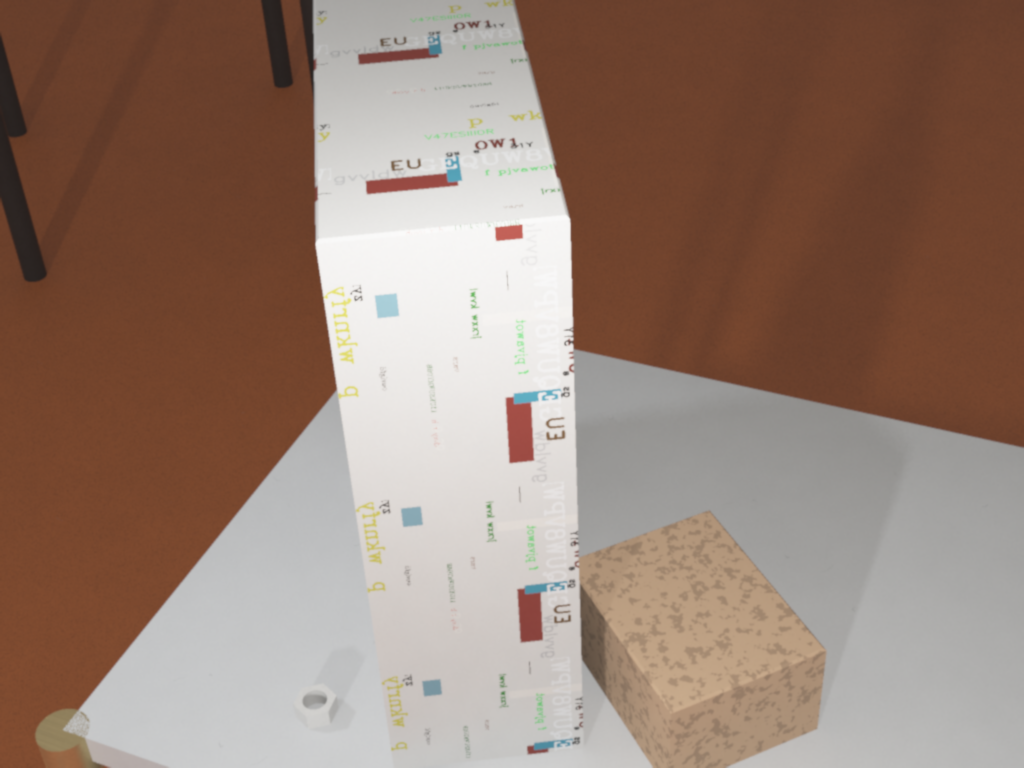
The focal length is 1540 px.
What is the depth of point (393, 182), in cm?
39.6
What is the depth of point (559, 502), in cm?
43.8
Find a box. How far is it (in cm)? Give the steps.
Location: (697, 647)
Edge pixels: (628, 540), (766, 749)
Size in pixels = √((766 - 628)² + (749 - 540)²) = 250 px
Real size ≈ 8.2 cm
Depth = focal length · real size / size in pixels = 1540 · 8.2 / 250 = 50.5 cm
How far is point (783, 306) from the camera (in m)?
1.75
